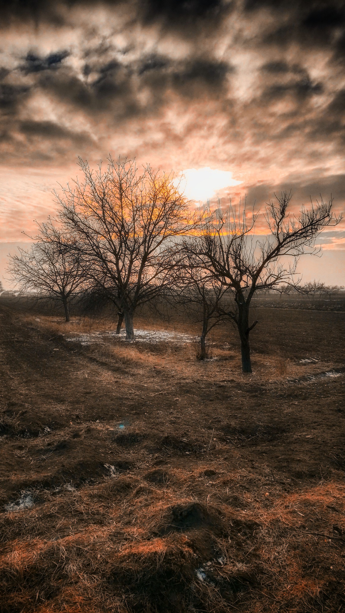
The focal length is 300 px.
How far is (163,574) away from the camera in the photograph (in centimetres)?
228

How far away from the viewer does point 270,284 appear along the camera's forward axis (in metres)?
9.27

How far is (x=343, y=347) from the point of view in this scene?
15.3 m

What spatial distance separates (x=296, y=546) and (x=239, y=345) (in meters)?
13.9

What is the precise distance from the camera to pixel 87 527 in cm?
289

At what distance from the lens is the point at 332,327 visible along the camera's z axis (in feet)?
78.5

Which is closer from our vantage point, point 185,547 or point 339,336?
point 185,547

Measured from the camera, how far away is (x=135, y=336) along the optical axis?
57.6ft

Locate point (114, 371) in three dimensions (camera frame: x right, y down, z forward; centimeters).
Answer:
(-196, 219, 1012)

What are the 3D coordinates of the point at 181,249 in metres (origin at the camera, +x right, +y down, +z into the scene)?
(0.32, -2.07, 10.95)

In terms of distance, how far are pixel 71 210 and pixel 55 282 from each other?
1064cm

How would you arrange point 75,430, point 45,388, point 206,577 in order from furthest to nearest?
point 45,388, point 75,430, point 206,577

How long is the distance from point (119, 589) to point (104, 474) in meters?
1.90

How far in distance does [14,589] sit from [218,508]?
182cm

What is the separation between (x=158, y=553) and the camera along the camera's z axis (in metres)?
2.41

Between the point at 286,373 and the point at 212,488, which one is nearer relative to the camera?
the point at 212,488

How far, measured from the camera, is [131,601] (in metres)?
2.15

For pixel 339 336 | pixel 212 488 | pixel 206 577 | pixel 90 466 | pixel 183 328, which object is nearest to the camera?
pixel 206 577

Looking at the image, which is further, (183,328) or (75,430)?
(183,328)

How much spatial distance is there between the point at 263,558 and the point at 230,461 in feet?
6.11

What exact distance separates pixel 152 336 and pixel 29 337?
22.8 feet

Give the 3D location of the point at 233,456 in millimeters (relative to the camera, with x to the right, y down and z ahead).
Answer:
(929, 2282, 4547)

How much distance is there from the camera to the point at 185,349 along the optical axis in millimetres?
14188
